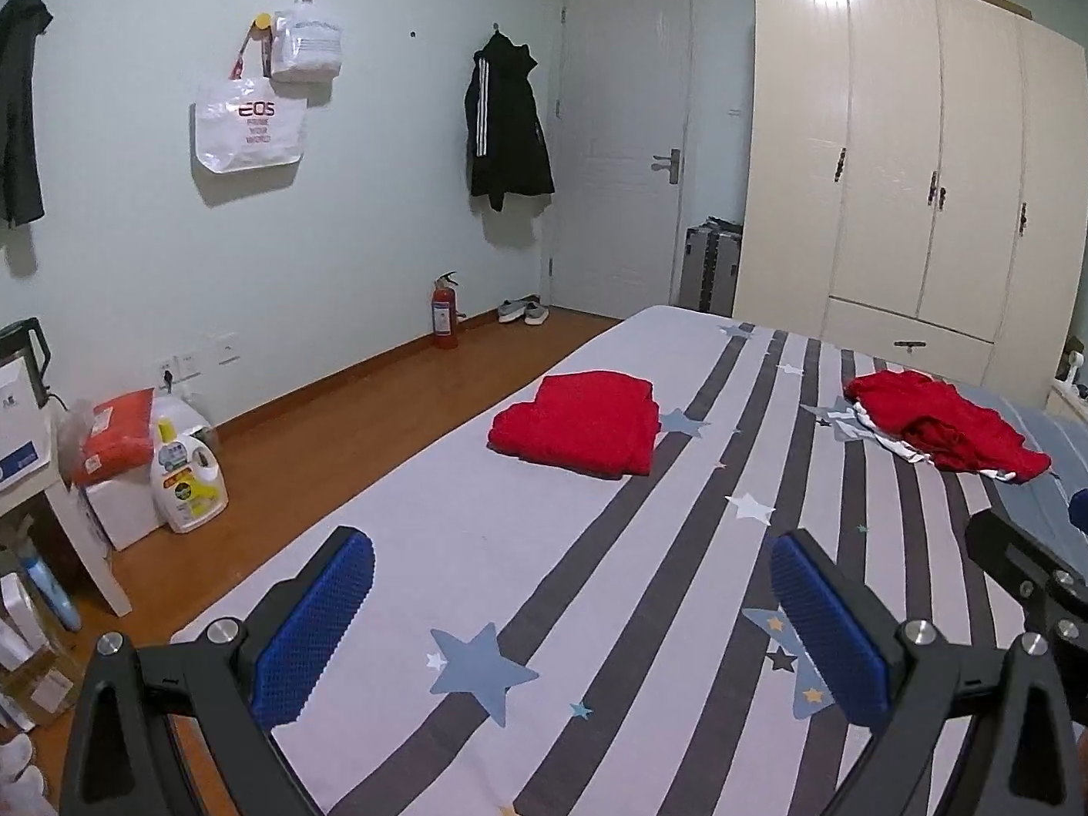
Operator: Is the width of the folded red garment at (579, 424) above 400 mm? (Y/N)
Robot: N
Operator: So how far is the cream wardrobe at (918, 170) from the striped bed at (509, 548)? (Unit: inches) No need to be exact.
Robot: 76 in
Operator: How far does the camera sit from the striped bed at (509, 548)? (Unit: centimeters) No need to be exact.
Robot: 52 cm
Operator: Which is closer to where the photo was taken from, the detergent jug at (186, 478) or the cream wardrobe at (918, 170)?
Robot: the detergent jug
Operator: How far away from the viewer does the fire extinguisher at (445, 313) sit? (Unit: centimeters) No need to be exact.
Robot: 225 cm
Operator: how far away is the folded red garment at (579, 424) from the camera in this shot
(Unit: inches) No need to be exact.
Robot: 28 in
